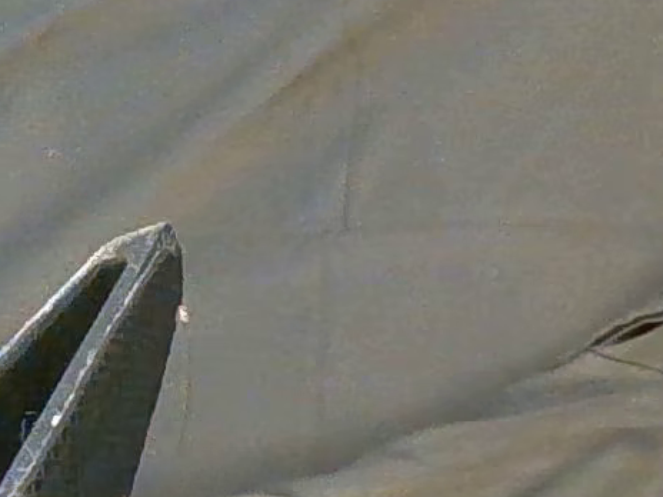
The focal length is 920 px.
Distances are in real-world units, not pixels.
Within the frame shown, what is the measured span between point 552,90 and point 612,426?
0.095 metres

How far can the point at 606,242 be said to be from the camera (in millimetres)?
244

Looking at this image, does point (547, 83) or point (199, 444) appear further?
point (199, 444)

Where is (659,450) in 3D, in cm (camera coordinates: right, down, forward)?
(8.4, 5.2, 22.6)

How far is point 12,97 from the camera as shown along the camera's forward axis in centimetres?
39.6

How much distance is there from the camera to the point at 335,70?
30.3 cm

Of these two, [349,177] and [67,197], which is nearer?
[349,177]

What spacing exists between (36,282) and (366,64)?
0.166 meters

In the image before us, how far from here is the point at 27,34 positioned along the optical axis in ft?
1.281

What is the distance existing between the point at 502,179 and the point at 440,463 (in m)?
0.084

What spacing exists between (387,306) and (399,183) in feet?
0.125

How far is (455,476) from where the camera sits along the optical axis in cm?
26.1

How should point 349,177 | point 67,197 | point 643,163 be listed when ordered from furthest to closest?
point 67,197, point 349,177, point 643,163

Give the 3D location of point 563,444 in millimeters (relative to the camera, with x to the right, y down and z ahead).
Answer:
(63, 53, 241)

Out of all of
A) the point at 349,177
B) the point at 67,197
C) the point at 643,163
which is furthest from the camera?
the point at 67,197

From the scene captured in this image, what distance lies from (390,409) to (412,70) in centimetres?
10.4

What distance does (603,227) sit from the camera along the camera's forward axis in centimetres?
24.5

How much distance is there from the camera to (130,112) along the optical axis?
0.358 m

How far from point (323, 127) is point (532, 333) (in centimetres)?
9.9

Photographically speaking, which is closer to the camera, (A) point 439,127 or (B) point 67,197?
(A) point 439,127

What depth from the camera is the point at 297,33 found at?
0.313 metres

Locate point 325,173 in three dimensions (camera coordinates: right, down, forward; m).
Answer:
(-0.001, -0.024, 0.302)

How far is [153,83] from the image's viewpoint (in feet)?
1.157
